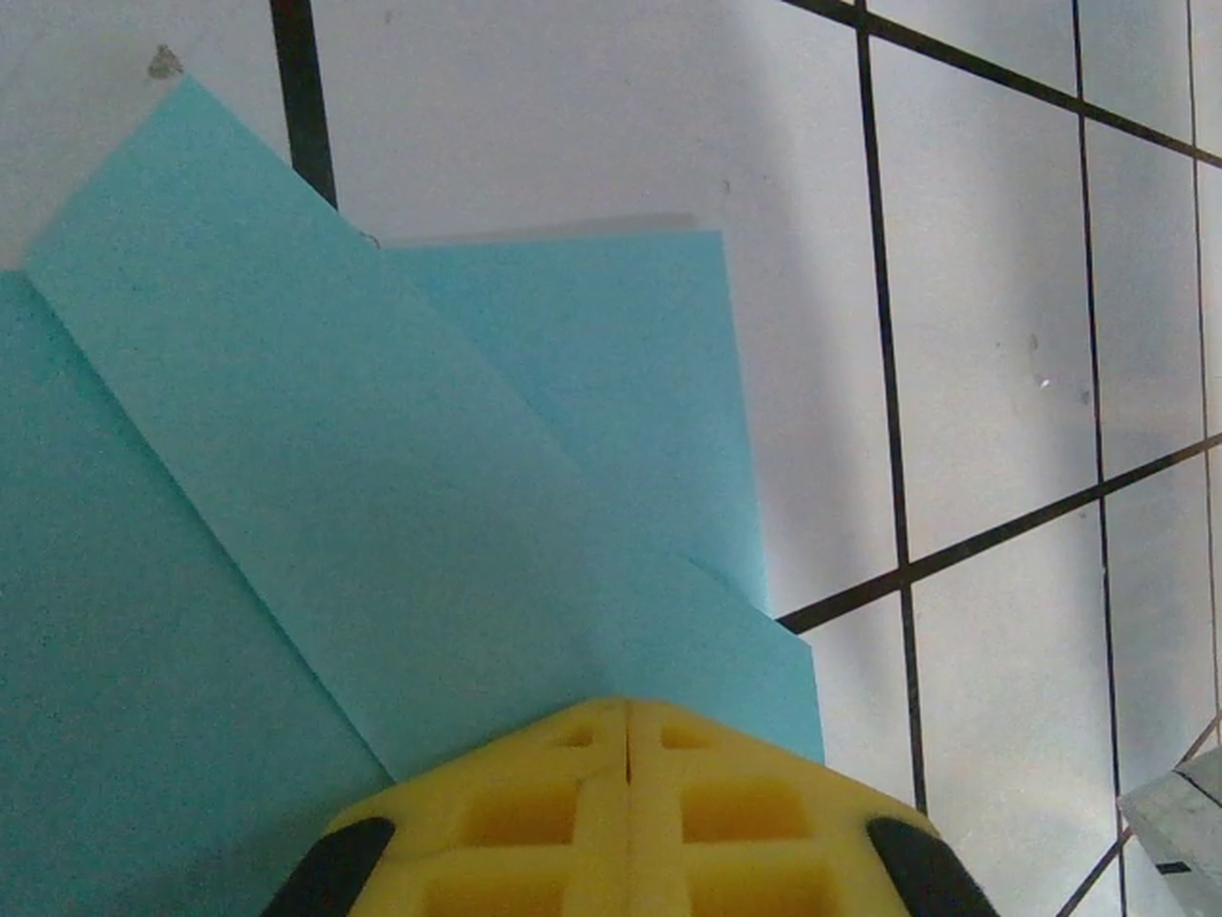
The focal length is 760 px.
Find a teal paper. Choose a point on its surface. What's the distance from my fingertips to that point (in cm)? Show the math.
Where the fingertips would meet: pixel (618, 738), depth ~ 9.4 cm
Teal paper: pixel (443, 564), depth ~ 8.2 cm
Ahead = object depth - fingertip depth = 8.2 - 9.4 = -1.2 cm
Right of the fingertips ~ -1.9 cm
Down from the fingertips ~ -2.3 cm
Total distance = sqrt(ahead**2 + right**2 + down**2) = sqrt((-1.2)**2 + (-1.9)**2 + (-2.3)**2) = 3.2 cm
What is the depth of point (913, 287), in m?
0.14
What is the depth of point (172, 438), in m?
0.07
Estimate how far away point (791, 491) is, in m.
0.12
